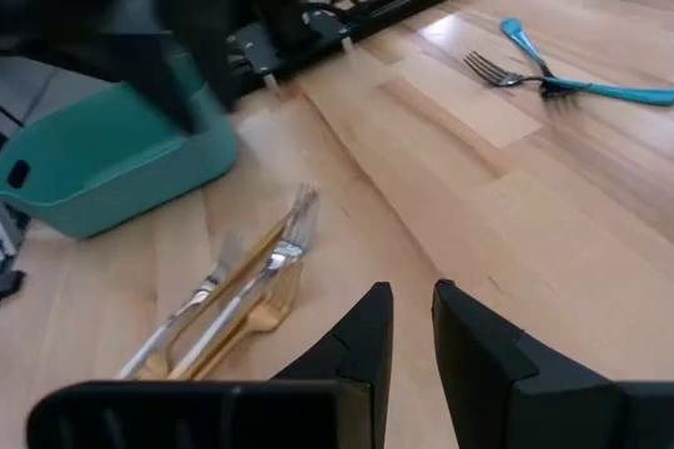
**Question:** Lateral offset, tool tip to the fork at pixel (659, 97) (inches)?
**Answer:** 7.6 inches to the right

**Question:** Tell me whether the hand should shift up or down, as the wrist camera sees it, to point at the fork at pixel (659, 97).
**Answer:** Up

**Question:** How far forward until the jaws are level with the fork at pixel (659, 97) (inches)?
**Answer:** 8.2 inches

